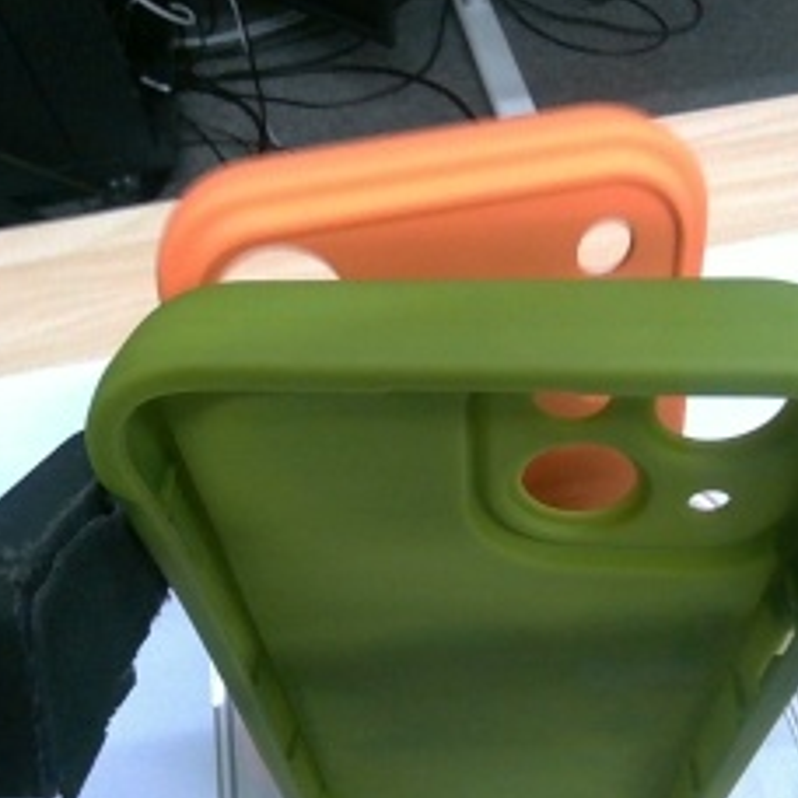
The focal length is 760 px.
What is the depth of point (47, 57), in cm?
106.3
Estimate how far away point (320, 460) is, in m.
0.078
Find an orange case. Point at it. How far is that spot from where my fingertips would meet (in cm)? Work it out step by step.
Where the fingertips would meet: at (470, 456), depth ≈ 11.4 cm
Orange case: at (470, 201), depth ≈ 9.4 cm
Ahead = object depth − fingertip depth = 9.4 − 11.4 = -2.0 cm
Right of the fingertips ≈ -0.2 cm
Down from the fingertips ≈ -3.3 cm
Straight-line distance = √(ahead² + right² + down²) = √((-2.0)² + (-0.2)² + (-3.3)²) = 3.9 cm
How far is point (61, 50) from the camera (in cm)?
106.1
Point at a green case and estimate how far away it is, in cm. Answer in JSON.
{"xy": [516, 659], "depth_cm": 9.6}
